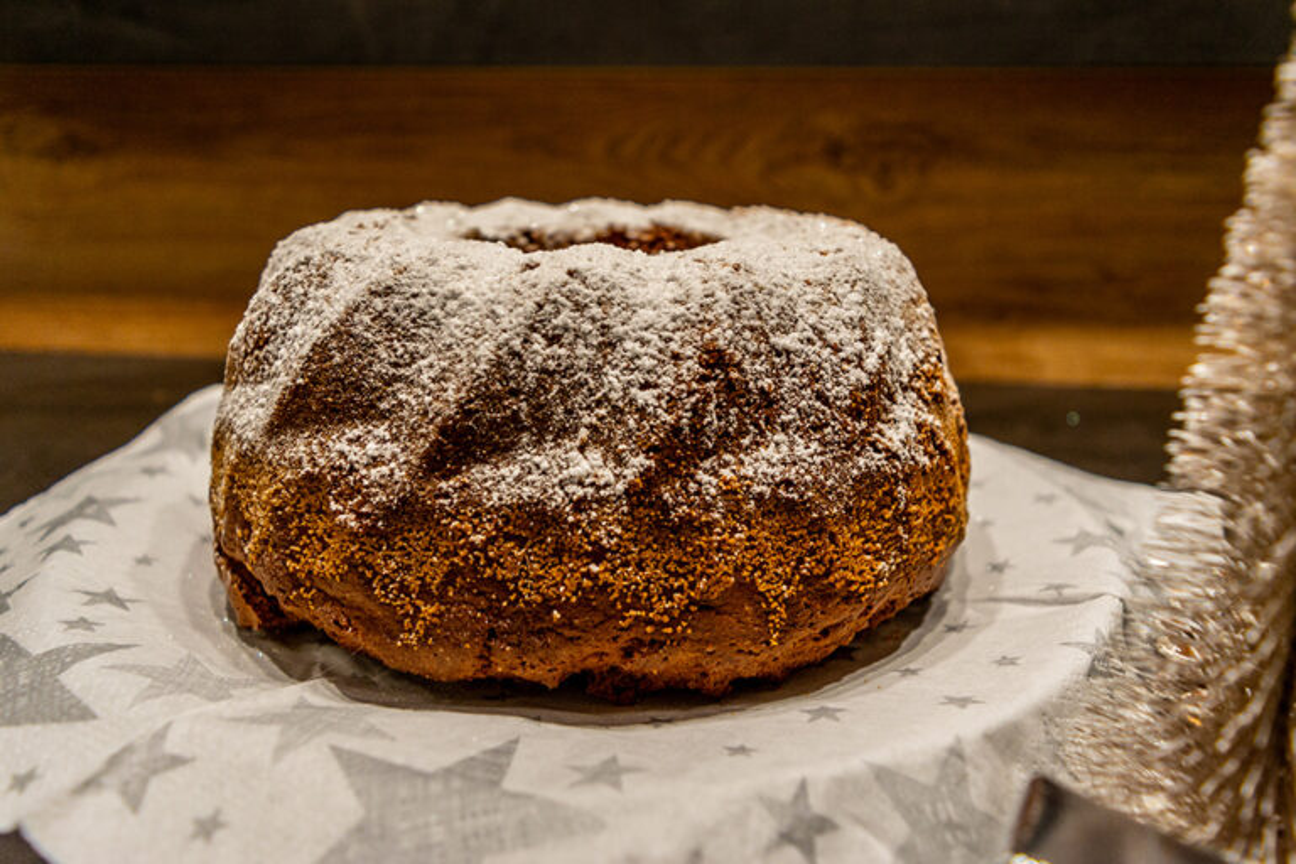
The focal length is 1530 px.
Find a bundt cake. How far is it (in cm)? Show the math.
Location: (586, 442)
Endpoints: (216, 442), (966, 442)
Size in pixels = 966 − 216 = 750 px
True size ≈ 22.5 cm
Depth = focal length × true size / size in pixels = 1530 × 22.5 / 750 = 45.9 cm
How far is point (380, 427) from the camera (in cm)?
46.0
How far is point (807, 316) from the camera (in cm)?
46.6
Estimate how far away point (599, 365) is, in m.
0.452
